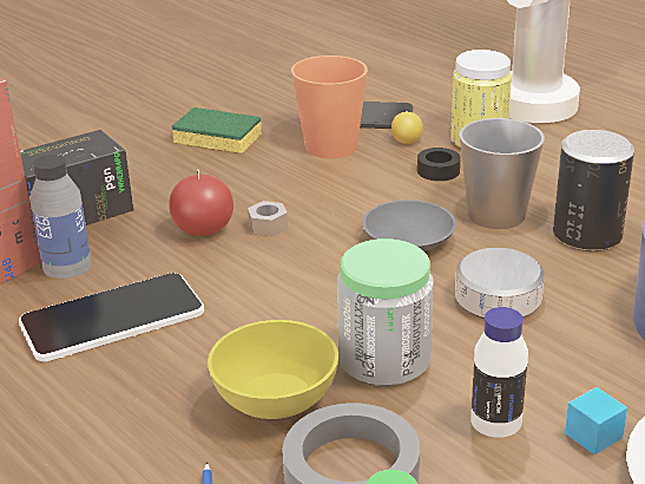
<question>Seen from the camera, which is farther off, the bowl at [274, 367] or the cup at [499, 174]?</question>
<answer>cup</answer>
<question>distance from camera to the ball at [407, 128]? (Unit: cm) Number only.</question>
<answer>131.8</answer>
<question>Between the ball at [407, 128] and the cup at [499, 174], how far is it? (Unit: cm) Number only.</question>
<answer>23.1</answer>
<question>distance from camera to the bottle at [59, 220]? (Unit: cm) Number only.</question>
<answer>106.2</answer>
